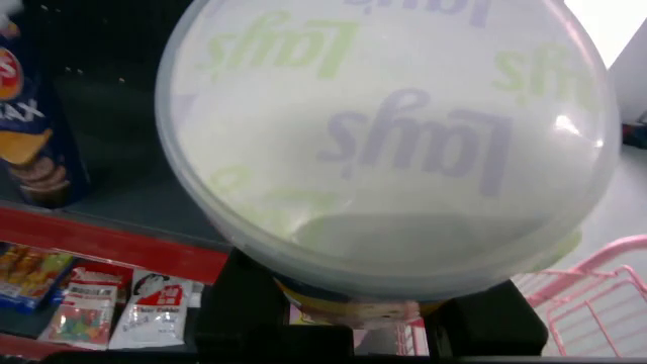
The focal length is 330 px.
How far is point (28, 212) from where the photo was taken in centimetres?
35.6

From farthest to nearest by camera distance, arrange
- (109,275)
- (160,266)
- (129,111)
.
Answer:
(109,275) → (129,111) → (160,266)

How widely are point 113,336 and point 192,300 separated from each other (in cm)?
15.5

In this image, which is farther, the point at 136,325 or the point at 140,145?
the point at 136,325

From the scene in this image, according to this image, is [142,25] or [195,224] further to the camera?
[142,25]

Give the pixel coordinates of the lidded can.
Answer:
(384, 142)

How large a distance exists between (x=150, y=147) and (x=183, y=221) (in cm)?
15.2

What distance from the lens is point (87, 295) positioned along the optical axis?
0.672 metres

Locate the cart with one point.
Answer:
(607, 293)

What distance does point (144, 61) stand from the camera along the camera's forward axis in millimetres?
561

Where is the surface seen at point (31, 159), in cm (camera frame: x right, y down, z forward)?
(-28.1, -2.2, 31.7)

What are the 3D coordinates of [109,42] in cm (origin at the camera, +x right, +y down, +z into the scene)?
(-35.4, -23.2, 54.7)

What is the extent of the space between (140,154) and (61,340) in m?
0.471

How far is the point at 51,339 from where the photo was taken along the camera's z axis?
0.637 m

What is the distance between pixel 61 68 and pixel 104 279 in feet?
1.380

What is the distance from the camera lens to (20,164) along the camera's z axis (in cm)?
31.7

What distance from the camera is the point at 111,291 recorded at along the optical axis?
679 mm

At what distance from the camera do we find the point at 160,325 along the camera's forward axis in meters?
0.666

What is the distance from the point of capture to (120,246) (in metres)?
0.354
